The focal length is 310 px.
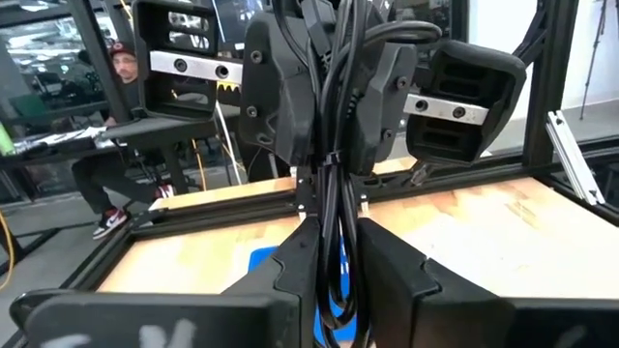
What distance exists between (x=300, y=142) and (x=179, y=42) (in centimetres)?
10.1

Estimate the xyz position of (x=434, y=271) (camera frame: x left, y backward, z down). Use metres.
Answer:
(-0.026, -0.067, 0.020)

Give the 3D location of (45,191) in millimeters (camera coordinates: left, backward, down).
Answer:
(2672, -3107, 144)

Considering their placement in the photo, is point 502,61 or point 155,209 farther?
point 155,209

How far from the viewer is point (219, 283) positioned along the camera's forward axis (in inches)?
16.59

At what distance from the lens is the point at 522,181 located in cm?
53.0

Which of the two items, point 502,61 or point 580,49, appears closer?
point 502,61

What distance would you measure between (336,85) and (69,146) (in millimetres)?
2075

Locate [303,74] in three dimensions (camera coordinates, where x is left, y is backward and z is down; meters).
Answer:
(0.003, -0.112, -0.037)

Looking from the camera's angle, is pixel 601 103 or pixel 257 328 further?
pixel 601 103

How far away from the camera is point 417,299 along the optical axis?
59mm

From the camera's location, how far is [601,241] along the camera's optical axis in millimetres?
375

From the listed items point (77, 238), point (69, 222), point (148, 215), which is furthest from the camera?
point (69, 222)

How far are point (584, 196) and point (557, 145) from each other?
88 millimetres

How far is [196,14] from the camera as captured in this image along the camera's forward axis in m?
0.14

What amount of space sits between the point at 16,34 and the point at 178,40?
3.83 metres

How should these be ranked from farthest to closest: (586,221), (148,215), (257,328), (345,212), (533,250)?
(148,215) → (586,221) → (533,250) → (345,212) → (257,328)

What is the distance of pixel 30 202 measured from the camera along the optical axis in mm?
3119

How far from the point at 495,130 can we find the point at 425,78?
0.159 feet

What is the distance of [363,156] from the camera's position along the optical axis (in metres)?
0.09

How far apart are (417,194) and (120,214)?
225.4cm

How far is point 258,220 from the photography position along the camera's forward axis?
55.2 centimetres

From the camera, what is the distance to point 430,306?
54 mm
